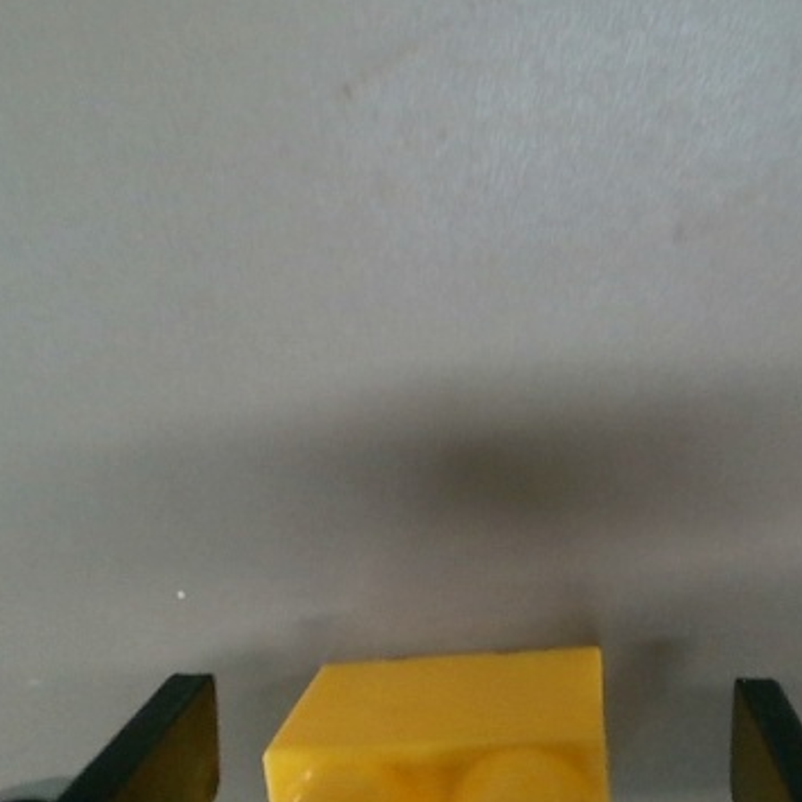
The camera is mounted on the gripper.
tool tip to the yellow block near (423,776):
17 millimetres.
